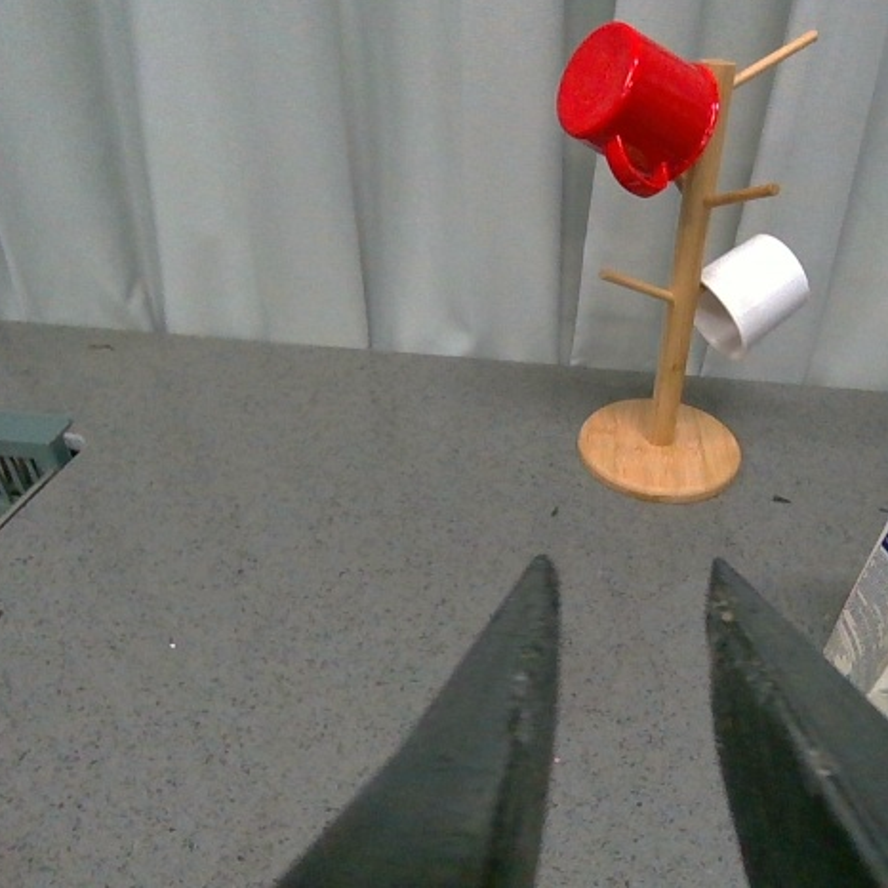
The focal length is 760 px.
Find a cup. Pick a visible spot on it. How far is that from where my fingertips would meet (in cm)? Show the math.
Where the fingertips would meet: pixel (629, 581), depth ≈ 10.2 cm
Cup: pixel (635, 101), depth ≈ 41.3 cm
Ahead = object depth - fingertip depth = 41.3 - 10.2 = 31.1 cm
Right of the fingertips ≈ 3.5 cm
Down from the fingertips ≈ -20.4 cm
Total distance = √(ahead² + right² + down²) = √(31.1² + 3.5² + (-20.4)²) = 37.4 cm
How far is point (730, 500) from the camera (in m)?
0.581
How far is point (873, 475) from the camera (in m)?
0.619
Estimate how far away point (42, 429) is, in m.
0.597
